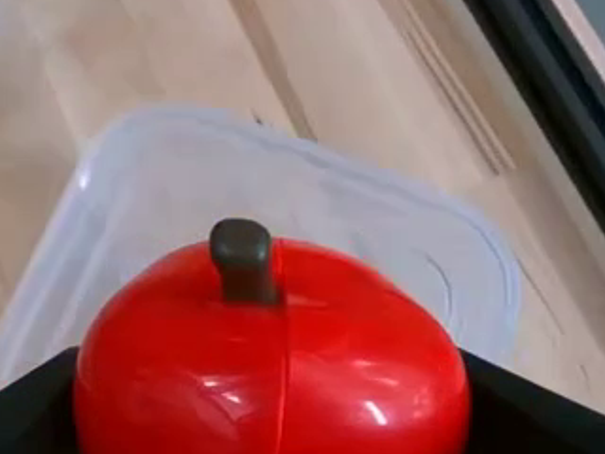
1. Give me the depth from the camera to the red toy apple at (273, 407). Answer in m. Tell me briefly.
About 0.074 meters.
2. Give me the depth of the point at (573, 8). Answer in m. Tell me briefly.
About 0.288 meters.
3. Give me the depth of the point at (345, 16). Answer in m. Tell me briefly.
About 0.285 meters.
